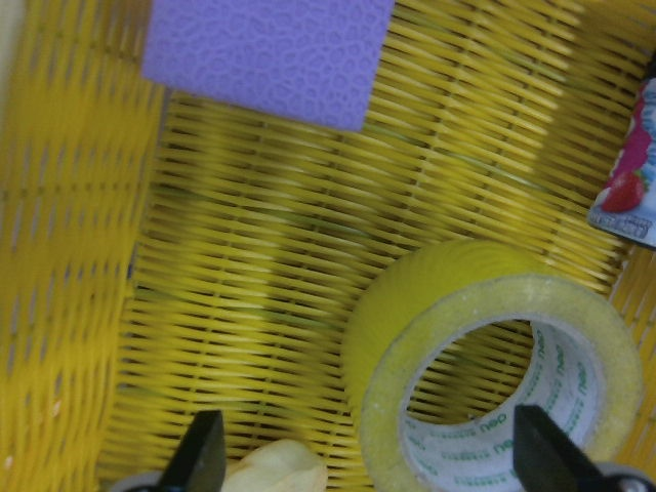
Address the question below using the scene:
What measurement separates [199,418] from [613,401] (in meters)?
0.157

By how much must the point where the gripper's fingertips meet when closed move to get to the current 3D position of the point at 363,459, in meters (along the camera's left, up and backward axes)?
(-0.001, -0.022, -0.018)

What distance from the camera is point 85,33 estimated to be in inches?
5.51

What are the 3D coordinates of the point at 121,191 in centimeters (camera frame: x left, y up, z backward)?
(7.7, 2.0, -17.7)

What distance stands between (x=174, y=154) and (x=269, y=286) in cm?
6.7

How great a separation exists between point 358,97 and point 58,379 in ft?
0.474

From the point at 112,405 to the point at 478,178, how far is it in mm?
187

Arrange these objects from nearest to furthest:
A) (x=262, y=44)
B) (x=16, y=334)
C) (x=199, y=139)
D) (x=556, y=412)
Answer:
(x=262, y=44), (x=16, y=334), (x=199, y=139), (x=556, y=412)

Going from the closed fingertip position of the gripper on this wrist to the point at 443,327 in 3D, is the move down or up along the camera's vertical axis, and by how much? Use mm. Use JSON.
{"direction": "up", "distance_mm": 30}

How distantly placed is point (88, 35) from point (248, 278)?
0.347ft

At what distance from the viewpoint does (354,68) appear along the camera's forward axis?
127 millimetres

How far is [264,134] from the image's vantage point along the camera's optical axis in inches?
7.46

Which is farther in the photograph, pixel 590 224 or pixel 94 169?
pixel 590 224

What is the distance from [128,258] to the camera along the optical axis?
19.3 centimetres

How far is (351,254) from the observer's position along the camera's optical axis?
0.684ft

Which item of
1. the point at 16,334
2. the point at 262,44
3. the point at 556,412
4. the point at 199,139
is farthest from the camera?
the point at 556,412

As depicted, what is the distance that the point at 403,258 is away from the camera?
208 millimetres

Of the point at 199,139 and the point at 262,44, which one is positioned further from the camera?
the point at 199,139

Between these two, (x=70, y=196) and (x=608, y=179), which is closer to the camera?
(x=70, y=196)

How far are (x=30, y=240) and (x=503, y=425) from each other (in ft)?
0.689

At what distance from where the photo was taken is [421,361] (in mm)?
165

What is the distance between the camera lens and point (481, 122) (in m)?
0.201

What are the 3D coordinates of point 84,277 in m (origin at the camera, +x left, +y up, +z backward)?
(0.089, -0.011, -0.172)

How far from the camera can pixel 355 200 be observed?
203 mm

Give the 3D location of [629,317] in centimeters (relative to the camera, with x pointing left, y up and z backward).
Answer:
(-14.6, -3.5, -23.1)

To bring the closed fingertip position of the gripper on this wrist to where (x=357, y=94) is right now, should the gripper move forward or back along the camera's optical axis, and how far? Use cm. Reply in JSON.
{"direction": "back", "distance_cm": 3.1}

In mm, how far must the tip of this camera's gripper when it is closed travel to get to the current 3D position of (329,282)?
66
